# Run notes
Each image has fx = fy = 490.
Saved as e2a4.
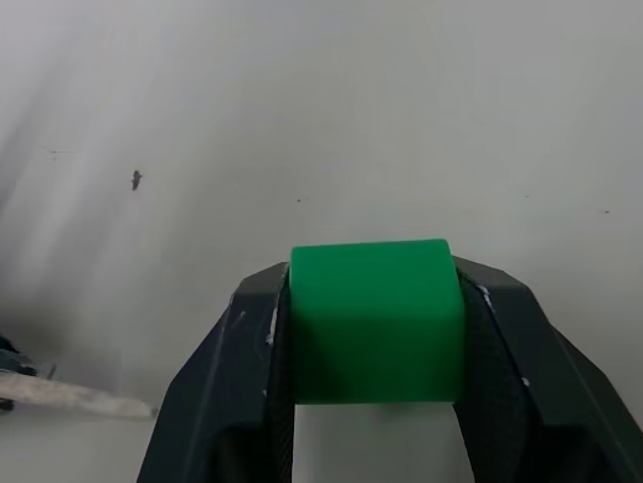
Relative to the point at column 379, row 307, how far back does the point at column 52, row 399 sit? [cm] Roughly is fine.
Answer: Around 3 centimetres, I think.
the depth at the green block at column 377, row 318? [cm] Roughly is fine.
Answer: Around 8 centimetres.
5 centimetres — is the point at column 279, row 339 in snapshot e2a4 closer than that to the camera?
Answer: No
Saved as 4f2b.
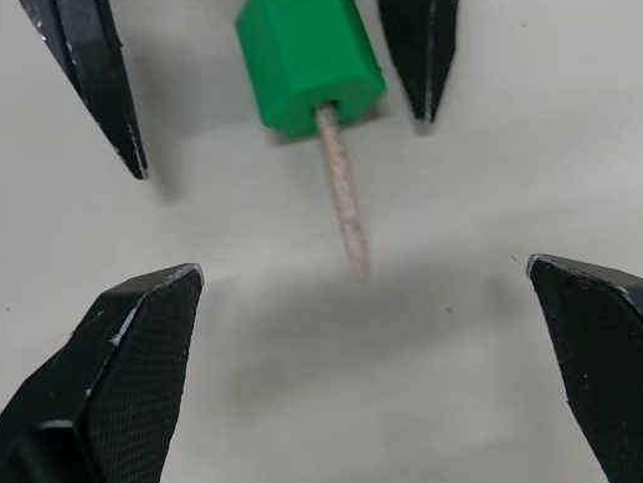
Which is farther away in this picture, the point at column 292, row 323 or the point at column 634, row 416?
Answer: The point at column 292, row 323, I'd say.
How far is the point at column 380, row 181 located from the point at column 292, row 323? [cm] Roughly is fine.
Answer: ~4 centimetres
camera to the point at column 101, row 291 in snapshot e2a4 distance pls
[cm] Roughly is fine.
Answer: The point at column 101, row 291 in snapshot e2a4 sits about 14 centimetres away.
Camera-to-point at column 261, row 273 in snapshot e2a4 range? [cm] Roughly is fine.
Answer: 8 centimetres.
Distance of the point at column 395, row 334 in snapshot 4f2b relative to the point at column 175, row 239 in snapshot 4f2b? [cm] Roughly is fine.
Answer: Somewhere around 6 centimetres.
